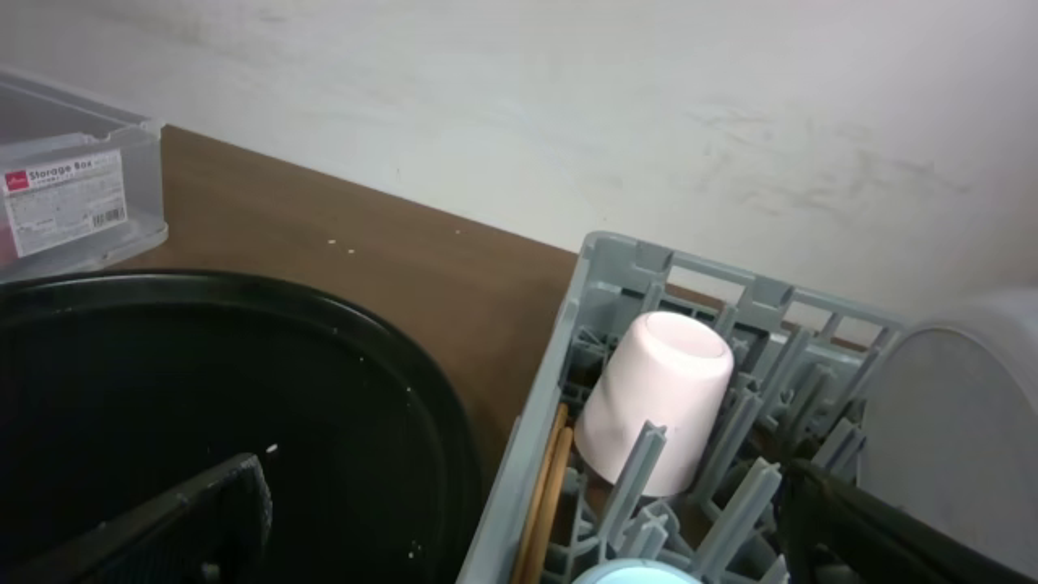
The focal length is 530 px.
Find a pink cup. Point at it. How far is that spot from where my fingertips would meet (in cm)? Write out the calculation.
Where the fingertips would meet: pixel (513, 484), depth: about 9.5 cm
Pink cup: pixel (660, 386), depth: about 26.9 cm
Forward = object depth - fingertip depth = 26.9 - 9.5 = 17.4 cm
Right of the fingertips: about 7.5 cm
Down from the fingertips: about 1.4 cm
Distance = sqrt(forward^2 + right^2 + down^2) = sqrt(17.4^2 + 7.5^2 + 1.4^2) = 19.0 cm
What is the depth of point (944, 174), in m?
0.498
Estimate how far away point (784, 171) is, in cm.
53.6
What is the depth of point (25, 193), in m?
0.340
